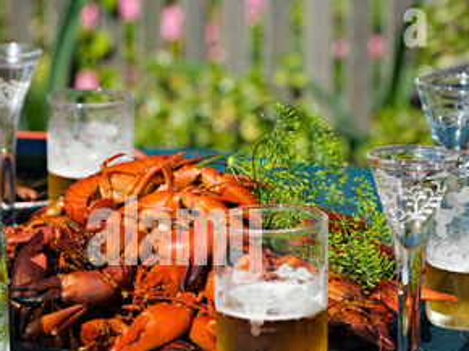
Q1. Depth reading at the glass of beer at pixel [270, 303] in metres? A rough figure will do. Just the number.
A1. 1.17

Q2. Is the distance from the camera to the dill sprig at pixel [321, 188] smaller than the distance from the camera to the beer foam at pixel [272, 300]? (yes/no)
A2. No

Q3. The tall stemmed glass at pixel [409, 228] is how far from the camera in metres? A rough figure will do. Just the number.
A3. 1.18

Q4. How far is the tall stemmed glass at pixel [409, 228] from the glass of beer at pixel [270, 303] in metres? A rough figure will do. Just the number.
A4. 0.11

Q5. Depth reading at the pile of cooked crayfish at pixel [149, 287] in metres? A rough figure will do. Just the number.
A5. 1.28

Q6. What is the distance between the pile of cooked crayfish at pixel [149, 287] and the dill sprig at pixel [321, 188], measured point to point in metres? A rough figure will do. Just the number.
A6. 0.17

Q7. Work out whether the spot at pixel [419, 215] or the spot at pixel [2, 122] is the more distant one.
A7. spot at pixel [2, 122]

Q8. Depth reading at the glass stem at pixel [409, 308] in metres? A rough figure will do. Just the number.
A8. 1.20

